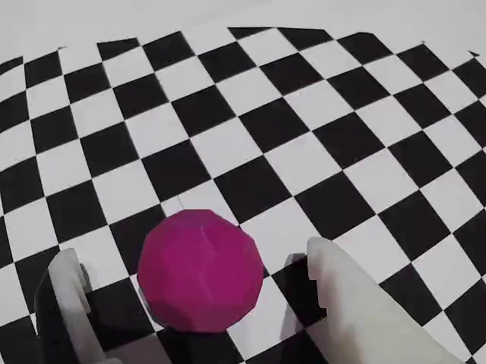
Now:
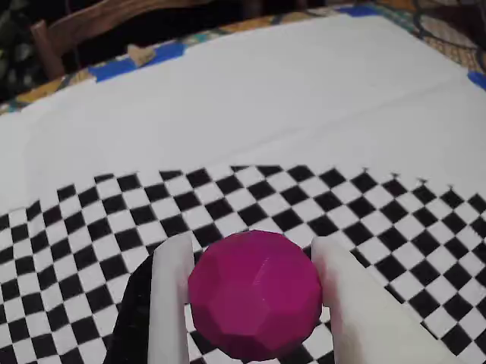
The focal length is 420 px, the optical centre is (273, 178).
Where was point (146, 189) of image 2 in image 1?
[67, 78]
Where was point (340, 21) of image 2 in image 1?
out of view
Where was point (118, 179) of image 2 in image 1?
[27, 65]
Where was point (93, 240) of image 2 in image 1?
out of view
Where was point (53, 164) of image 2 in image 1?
out of view
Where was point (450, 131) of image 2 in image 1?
out of view
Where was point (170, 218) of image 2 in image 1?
[101, 132]
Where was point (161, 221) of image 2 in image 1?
[83, 141]
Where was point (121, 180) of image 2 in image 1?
[29, 67]
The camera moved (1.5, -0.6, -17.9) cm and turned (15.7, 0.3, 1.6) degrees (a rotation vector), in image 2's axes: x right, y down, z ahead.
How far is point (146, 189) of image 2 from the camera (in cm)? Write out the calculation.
Same point in image 1: (67, 78)
Lens distortion: too large to triangulate
Depth by eye: about 34.8 cm
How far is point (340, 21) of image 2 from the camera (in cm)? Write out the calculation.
Same point in image 1: out of view, so can't triangulate
Depth by eye: about 61.9 cm
